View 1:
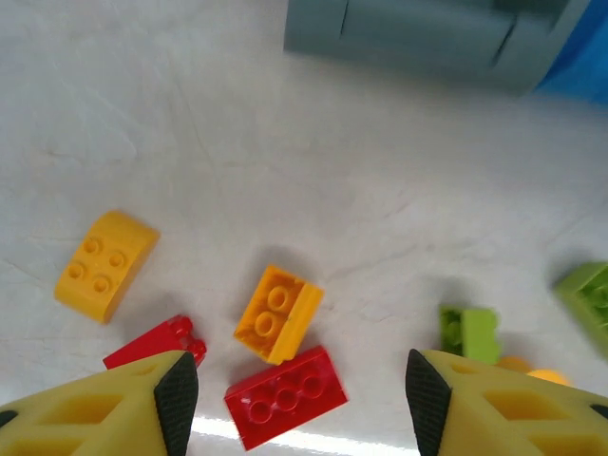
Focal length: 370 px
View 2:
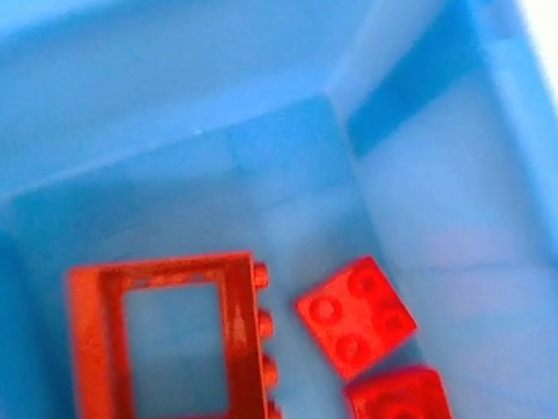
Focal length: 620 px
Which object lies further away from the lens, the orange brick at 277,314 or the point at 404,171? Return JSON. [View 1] {"answer": "point at 404,171"}
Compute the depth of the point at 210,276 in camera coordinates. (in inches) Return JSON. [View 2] {"answer_in": 8.6}
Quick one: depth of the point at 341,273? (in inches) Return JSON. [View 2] {"answer_in": 8.5}
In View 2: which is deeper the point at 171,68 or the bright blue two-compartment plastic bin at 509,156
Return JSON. {"answer": "point at 171,68"}
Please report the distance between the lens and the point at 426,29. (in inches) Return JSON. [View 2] {"answer_in": 6.1}
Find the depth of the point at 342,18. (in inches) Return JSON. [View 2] {"answer_in": 6.9}
